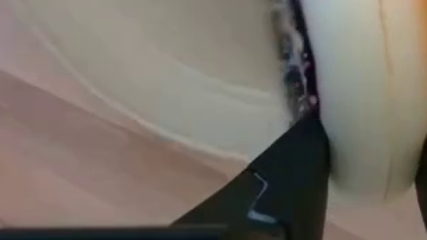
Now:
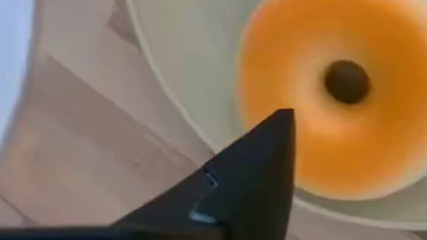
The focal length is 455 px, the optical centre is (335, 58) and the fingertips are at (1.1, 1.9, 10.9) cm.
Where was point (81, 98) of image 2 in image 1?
[19, 95]
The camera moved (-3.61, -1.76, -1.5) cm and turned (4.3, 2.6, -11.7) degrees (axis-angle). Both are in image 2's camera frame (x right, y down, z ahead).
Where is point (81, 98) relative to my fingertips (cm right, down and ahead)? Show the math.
In image 1: (19, 95)
Lens distortion: small
With the camera's turn undone = (19, 95) rotated by (-4.3, -2.6, 11.7) degrees = (-18, 61)
Parallax in x = -18 − 81 = -99 px
Pixels from centre = -18 − 335 = -353 px
Depth = (focal length × move right − pixels from centre × move ahead) / parallax = (455 × (-3.61) − (-353) × (-1.5)) / (-99) = (-1642.55 − 529.5) / (-99) = -2172.05 / (-99) = 21.9 cm
Right of the camera = (x − centre x) × depth / focal length = (81 − 335) × 21.9 / 455 = -12.2 cm
Down from the camera = (y − centre y) × depth / focal length = (98 − 58) × 21.9 / 455 = 1.9 cm
Offset = (right, down, depth) − fingertips = (-12.2, 1.9, 21.9) − (1.1, 1.9, 10.9) = (-13.3, 0.0, 11.0) cm
If I closed now, would that point be between the fingertips? no
